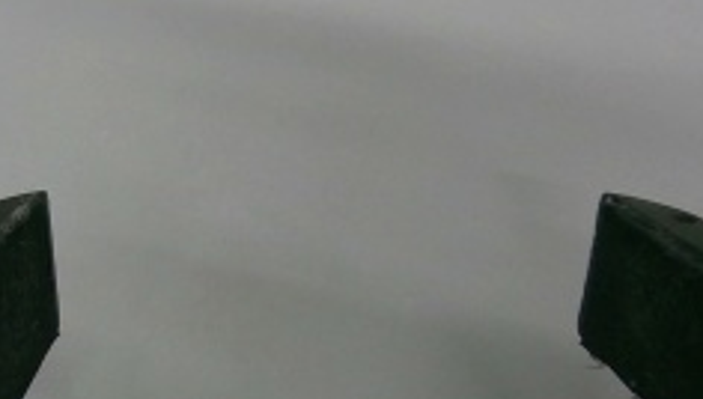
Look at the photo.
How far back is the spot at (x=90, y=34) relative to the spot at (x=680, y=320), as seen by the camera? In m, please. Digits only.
0.070
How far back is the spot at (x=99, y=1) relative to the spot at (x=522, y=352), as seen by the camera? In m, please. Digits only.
0.033
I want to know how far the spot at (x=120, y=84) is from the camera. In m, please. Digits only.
0.143
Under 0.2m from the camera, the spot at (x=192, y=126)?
yes
